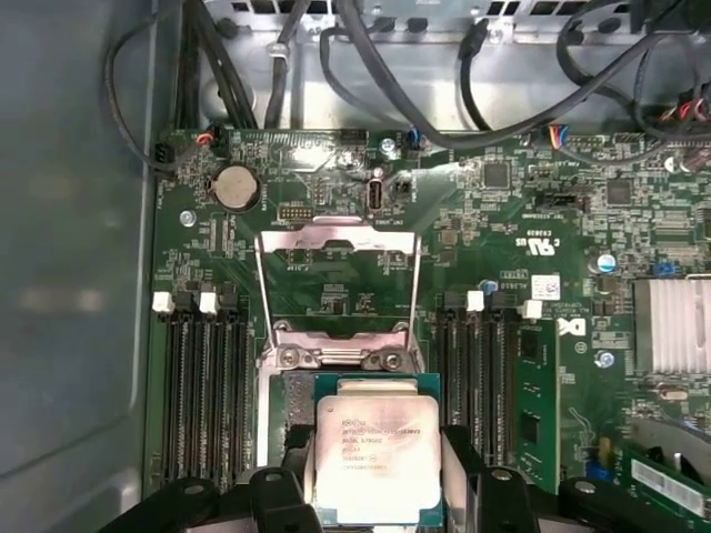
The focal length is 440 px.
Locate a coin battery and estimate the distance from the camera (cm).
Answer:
(236,189), 20.4 cm

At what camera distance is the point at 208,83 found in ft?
0.76

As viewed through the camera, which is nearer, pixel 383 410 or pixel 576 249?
pixel 383 410

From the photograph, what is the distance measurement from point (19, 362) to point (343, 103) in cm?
17.7

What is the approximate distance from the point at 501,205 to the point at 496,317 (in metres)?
0.05

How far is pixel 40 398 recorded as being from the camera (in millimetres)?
140

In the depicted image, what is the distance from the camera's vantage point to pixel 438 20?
0.22 m

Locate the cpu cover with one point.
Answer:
(338,237)

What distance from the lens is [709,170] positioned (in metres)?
0.21

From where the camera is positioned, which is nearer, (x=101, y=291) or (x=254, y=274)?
(x=101, y=291)

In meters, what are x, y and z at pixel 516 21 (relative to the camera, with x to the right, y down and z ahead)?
(0.084, -0.128, 0.223)

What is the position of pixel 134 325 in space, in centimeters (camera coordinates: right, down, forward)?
(-9.8, 2.5, 19.8)

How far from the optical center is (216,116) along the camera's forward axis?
230mm

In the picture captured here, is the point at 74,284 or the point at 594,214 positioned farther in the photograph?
the point at 594,214

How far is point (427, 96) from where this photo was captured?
0.740 ft

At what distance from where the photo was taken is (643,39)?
189 millimetres

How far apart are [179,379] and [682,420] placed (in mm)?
230

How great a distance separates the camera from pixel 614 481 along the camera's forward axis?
0.589 feet

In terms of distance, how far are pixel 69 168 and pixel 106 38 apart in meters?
0.06
